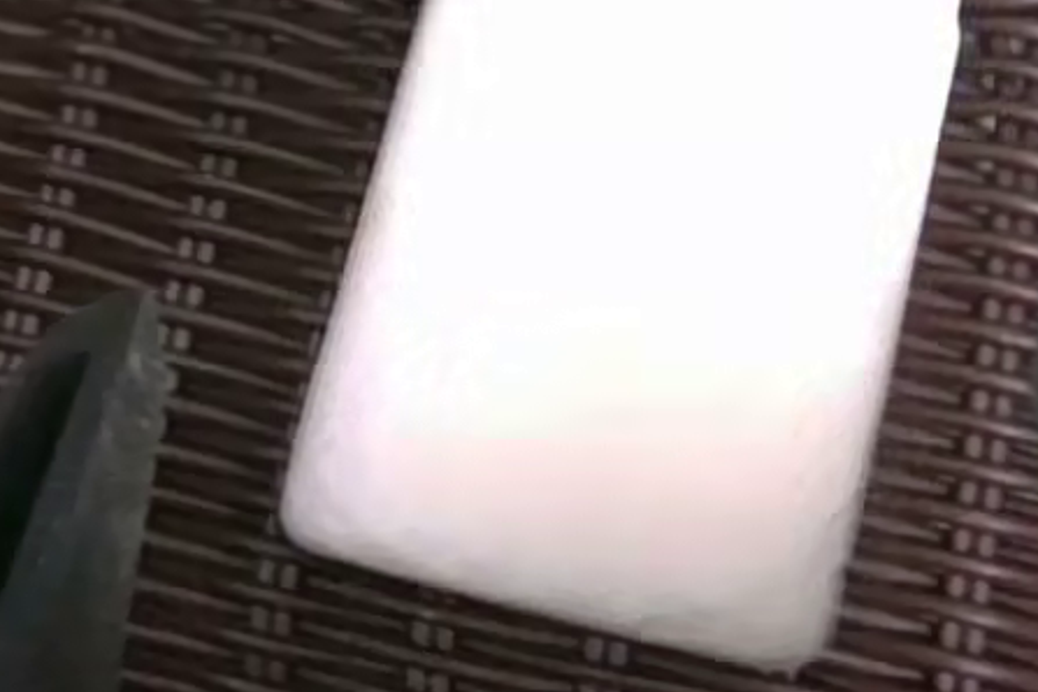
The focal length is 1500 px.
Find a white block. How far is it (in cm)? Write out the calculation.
Pixel: (632, 247)
Endpoints: (369, 180), (903, 310)
Span in the image = sqrt((903 - 369)^2 + (310 - 180)^2) = 550 px
Actual span: about 6.6 cm
Distance from the camera = focal length * actual span / span in the image = 1500 * 6.6 / 550 = 18.0 cm
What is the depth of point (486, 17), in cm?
18.3
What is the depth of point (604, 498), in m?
0.17
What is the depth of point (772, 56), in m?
0.18
